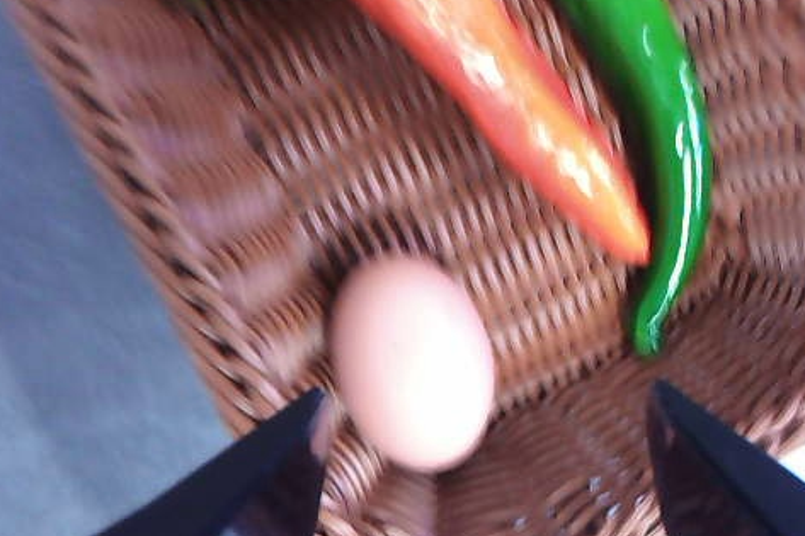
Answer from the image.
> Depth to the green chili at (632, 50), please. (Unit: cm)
The green chili at (632, 50) sits about 23.8 cm away.
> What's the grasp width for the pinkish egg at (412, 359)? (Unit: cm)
About 4.4 cm across.
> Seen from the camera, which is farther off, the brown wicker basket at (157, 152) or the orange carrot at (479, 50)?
The more distant is the orange carrot.
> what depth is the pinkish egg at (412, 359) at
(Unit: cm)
It's about 21.0 cm away.
